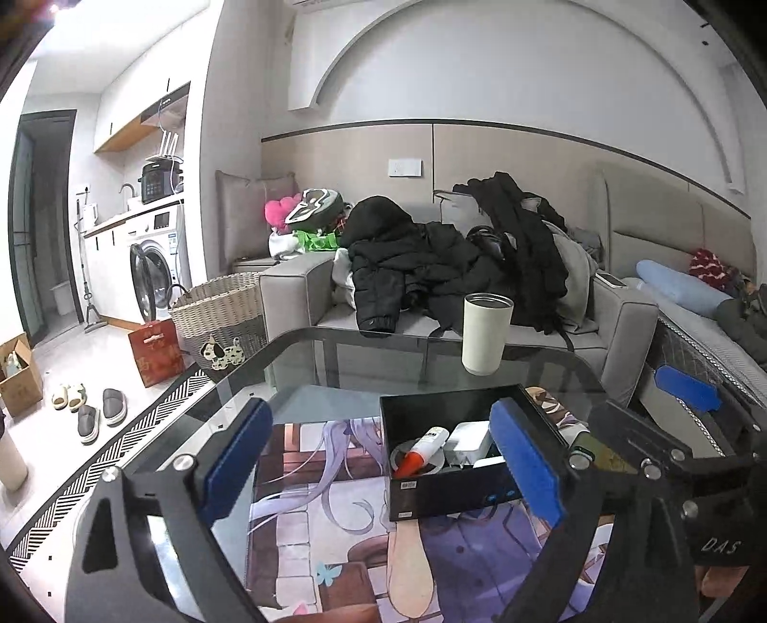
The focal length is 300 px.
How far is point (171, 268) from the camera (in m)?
1.23
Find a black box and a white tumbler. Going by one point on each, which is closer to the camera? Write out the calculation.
Black box: pixel (408, 416), depth ≈ 33.1 cm
White tumbler: pixel (485, 312), depth ≈ 43.3 cm
Compare the depths: 33.1 < 43.3
Answer: black box
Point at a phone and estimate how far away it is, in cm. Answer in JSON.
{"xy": [613, 282], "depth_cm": 80.9}
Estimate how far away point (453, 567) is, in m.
0.18
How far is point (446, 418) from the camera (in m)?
0.34
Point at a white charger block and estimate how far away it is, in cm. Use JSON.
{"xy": [470, 442], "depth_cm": 28.9}
